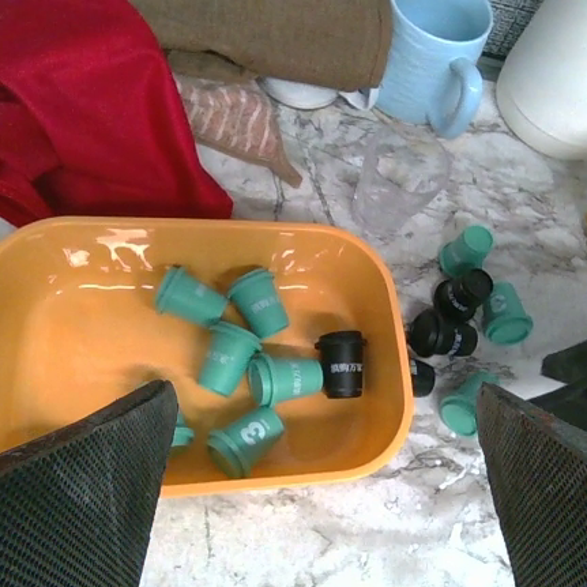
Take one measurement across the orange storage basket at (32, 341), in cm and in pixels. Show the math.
Real span ≈ 16.2 cm
Edge pixels: (181, 496), (186, 221)
Span in the image = √((186 − 181)² + (496 − 221)²) = 275 px
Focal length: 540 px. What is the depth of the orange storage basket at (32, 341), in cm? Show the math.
Depth = focal length × real span / span in the image = 540 × 16.2 / 275 = 31.8 cm
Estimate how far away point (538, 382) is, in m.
0.419
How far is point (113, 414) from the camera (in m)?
0.113
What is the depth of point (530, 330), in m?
0.404
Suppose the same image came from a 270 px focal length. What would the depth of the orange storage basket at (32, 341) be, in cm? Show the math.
Depth = focal length × real span / span in the image = 270 × 16.2 / 275 = 15.9 cm
